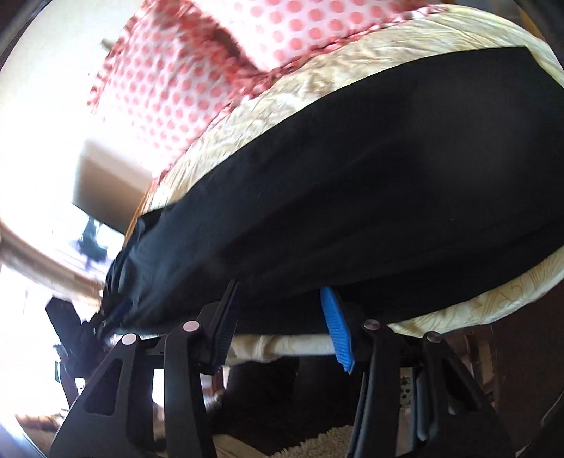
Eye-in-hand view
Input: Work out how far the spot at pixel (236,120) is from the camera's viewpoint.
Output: It's roughly 38.3cm from the lens.
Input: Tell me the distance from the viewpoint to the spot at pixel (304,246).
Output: Around 14.1cm.
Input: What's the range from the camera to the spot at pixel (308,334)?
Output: About 11.9cm from the camera.
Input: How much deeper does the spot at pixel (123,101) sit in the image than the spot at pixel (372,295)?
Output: Depth difference is 32.2cm.
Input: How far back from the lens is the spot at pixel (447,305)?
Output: I'd say 7.8cm.
